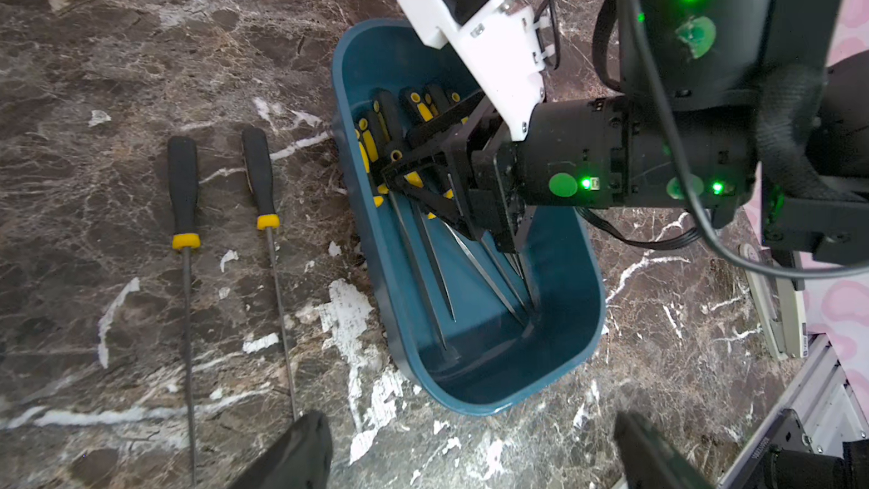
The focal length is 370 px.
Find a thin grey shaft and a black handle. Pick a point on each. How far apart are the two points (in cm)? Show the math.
Thin grey shaft: pixel (270, 237), depth ≈ 23.5 cm
Black handle: pixel (255, 142), depth ≈ 23.6 cm
Gap across the image ≈ 5.7 cm
Depth gap = 23.6 - 23.5 = 0.1 cm
Distance = √(gap across the image² + depth gap²) = √(5.7² + 0.1²) = 5.7 cm
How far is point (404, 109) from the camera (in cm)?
31.5
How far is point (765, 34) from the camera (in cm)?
12.4
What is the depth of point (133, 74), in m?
0.23
